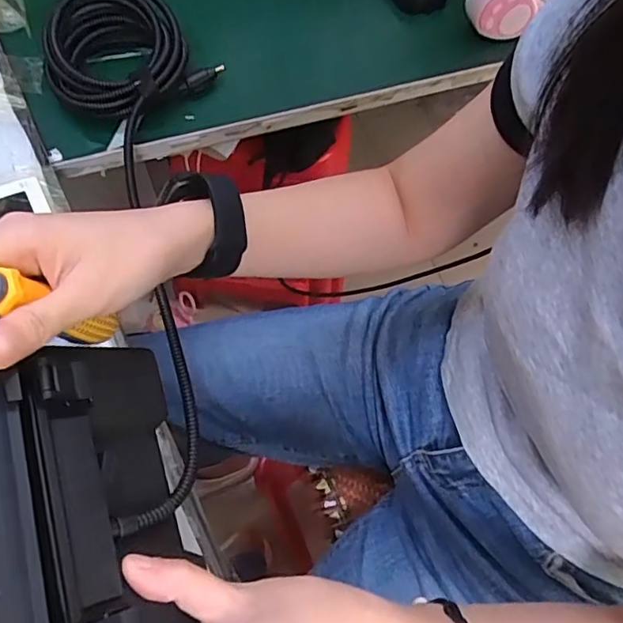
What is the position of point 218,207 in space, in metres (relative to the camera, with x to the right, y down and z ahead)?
(-0.056, -0.062, 0.320)

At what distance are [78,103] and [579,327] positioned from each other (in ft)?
1.35

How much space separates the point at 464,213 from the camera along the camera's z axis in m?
0.39

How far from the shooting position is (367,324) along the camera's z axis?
1.849 ft

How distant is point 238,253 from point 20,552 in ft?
0.61

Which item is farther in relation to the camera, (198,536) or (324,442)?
(324,442)

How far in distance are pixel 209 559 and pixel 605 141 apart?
315mm

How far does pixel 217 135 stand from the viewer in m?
0.48

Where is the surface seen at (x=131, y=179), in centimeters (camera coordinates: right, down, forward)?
(-16.4, -12.0, 48.5)

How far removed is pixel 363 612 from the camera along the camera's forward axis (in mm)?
271

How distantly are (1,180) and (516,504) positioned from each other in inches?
18.03

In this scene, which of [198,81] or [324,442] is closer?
[198,81]

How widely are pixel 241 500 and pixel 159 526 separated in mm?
766

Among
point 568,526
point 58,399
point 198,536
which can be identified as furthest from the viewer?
point 568,526

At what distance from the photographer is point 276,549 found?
1014 millimetres

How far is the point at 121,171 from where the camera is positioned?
47.9 cm

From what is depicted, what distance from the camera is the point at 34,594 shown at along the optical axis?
0.21m

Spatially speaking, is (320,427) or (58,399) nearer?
(58,399)

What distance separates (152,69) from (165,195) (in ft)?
0.61

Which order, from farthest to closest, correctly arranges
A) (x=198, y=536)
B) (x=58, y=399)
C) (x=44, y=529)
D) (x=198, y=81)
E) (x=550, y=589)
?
1. (x=198, y=81)
2. (x=550, y=589)
3. (x=198, y=536)
4. (x=58, y=399)
5. (x=44, y=529)

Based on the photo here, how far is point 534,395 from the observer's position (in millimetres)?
313

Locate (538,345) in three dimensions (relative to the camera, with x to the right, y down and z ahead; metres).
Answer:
(0.122, 0.018, 0.301)

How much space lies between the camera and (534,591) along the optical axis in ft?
1.42
